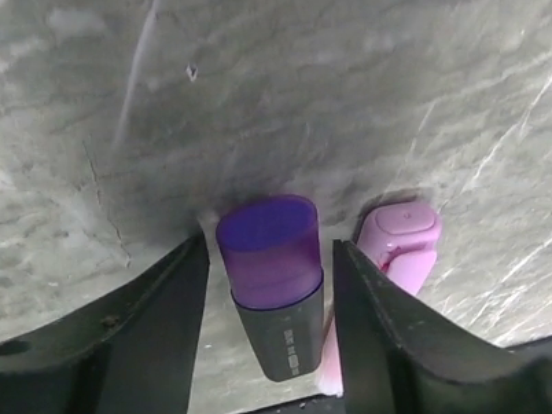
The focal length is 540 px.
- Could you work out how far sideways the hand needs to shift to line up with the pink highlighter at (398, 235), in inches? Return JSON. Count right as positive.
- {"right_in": 1.5}
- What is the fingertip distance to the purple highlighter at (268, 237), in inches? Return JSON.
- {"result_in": 0.7}
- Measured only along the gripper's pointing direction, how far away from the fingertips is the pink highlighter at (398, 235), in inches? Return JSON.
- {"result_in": 0.2}
